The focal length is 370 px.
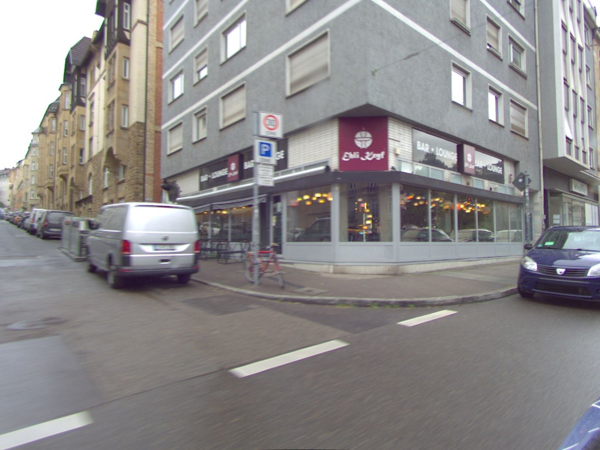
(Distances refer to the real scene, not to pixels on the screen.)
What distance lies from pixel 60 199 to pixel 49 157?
9857 mm

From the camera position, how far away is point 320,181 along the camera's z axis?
1047 cm

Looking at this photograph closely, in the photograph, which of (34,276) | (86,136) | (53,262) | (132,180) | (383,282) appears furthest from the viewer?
(86,136)

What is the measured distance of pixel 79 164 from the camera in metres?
38.2

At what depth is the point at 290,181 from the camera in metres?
11.5

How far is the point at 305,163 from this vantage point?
11672 mm

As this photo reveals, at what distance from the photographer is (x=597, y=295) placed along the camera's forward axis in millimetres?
6621

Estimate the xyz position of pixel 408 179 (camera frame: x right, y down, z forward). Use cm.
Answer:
(299, -120, 1014)

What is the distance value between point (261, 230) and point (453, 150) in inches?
285

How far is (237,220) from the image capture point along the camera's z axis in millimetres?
22311

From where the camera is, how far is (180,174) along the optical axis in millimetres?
19487

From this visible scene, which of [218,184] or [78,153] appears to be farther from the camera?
[78,153]

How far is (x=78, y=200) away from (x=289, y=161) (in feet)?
119

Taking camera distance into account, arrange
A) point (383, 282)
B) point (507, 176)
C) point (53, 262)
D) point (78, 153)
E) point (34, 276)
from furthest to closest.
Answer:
point (78, 153) > point (507, 176) > point (53, 262) > point (34, 276) > point (383, 282)

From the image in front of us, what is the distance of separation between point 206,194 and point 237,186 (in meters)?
2.65

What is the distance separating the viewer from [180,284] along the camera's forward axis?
931 centimetres

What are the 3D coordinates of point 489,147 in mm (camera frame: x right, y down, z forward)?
(7376, -2879, 14333)

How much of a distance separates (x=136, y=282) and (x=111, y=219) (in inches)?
64.1

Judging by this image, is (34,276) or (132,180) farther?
(132,180)

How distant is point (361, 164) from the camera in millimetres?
10514

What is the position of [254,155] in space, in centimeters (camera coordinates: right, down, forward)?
(-107, -161, 892)

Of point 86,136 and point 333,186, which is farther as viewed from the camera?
point 86,136

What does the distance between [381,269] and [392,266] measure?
1.03 feet
